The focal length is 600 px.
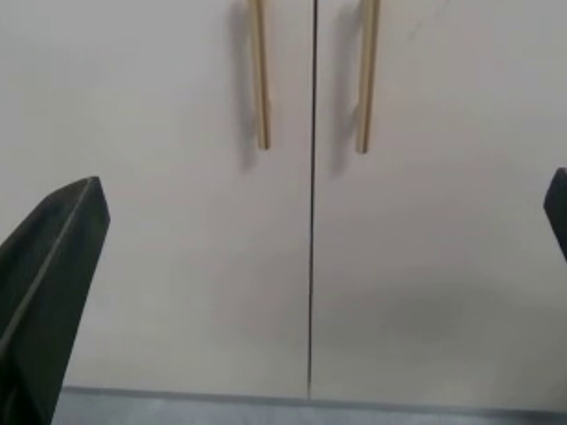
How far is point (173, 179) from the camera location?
1.742 ft

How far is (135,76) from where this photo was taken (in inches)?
18.15

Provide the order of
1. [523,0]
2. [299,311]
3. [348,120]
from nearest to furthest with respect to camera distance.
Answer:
[523,0] → [348,120] → [299,311]

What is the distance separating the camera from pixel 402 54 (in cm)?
43.9

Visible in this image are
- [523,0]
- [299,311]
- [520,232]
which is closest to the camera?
[523,0]

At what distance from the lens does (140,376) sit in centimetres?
75.2

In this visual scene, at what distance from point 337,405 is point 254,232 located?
422 millimetres

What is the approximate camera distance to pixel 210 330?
26.82 inches

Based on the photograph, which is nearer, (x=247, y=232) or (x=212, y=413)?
(x=247, y=232)

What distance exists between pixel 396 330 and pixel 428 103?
0.30m

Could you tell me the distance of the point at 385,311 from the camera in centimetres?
65.2

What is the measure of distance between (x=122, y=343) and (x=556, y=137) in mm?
512

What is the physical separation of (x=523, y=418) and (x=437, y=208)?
496 millimetres

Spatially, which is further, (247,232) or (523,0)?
(247,232)

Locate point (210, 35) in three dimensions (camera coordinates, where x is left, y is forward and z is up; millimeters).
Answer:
(52, 435, 127)

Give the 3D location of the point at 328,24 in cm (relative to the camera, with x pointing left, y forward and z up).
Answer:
(-3.2, 42.6, 13.2)

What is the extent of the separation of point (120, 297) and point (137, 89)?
0.27 meters

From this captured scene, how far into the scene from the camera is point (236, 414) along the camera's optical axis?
880 millimetres

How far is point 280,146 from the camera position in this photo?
501 millimetres

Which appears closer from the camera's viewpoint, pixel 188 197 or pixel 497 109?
pixel 497 109

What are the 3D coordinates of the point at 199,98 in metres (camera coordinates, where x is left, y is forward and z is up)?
(0.065, 0.472, 0.089)

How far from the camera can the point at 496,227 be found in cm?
55.8

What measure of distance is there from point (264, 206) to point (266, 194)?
16 mm
